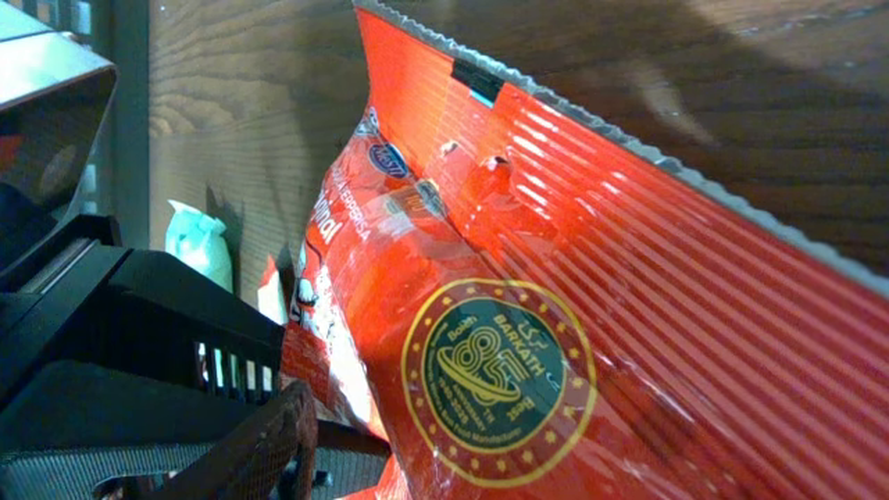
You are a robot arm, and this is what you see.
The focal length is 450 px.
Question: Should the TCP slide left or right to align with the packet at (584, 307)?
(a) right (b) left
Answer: (a) right

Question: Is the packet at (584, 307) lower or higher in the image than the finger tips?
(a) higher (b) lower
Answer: (a) higher

